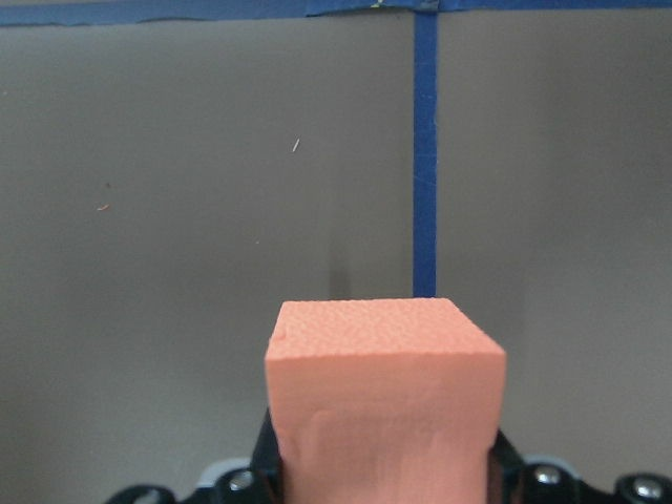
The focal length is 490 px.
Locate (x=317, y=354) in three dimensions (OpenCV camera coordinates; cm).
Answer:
(-0.5, 2.5, 12.1)

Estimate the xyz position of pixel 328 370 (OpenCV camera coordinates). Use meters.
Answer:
(-0.002, 0.029, 0.121)

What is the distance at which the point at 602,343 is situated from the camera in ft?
0.697

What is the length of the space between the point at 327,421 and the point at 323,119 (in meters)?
0.136

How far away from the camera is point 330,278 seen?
21.6 centimetres

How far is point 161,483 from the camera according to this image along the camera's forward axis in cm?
22.2

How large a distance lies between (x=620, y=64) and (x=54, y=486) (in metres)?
0.315

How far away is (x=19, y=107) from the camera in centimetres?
21.8

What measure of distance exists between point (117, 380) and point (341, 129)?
15.2 centimetres

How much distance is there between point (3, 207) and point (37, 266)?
0.101ft

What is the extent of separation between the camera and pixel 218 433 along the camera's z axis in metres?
0.220

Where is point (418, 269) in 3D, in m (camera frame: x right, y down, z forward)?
(0.035, 0.007, 0.214)

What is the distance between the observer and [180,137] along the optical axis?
21.6 centimetres

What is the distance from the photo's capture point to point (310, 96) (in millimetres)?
213

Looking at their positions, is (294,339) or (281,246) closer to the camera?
(294,339)

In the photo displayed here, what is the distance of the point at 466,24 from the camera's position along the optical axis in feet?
0.687

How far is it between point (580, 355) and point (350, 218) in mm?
117

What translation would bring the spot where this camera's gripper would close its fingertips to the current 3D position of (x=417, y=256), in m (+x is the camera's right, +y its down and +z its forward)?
(0.023, -0.056, 0.053)

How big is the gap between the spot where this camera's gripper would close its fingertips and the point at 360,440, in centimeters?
4.0

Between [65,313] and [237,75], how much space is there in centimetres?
13.2

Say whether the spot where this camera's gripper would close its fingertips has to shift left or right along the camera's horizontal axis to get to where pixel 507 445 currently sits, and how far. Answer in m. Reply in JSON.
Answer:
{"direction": "right", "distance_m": 0.032}

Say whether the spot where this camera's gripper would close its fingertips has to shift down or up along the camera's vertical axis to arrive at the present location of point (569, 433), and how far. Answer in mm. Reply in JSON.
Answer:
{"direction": "down", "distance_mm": 21}

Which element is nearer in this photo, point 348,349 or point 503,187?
point 348,349

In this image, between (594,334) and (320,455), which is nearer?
(320,455)

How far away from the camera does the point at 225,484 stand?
0.109 m
